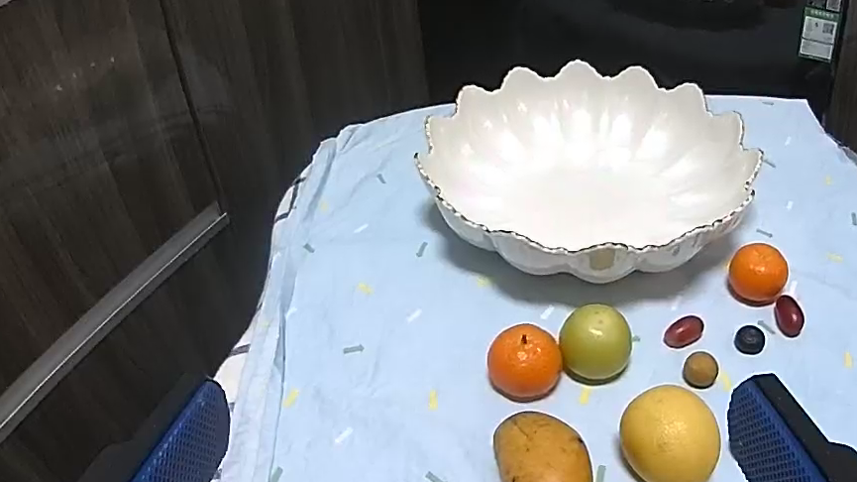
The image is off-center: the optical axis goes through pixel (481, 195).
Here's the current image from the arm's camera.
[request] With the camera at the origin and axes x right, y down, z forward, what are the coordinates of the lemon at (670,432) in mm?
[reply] (100, 118, 289)
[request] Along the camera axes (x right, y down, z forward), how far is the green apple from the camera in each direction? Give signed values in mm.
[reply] (74, 82, 363)
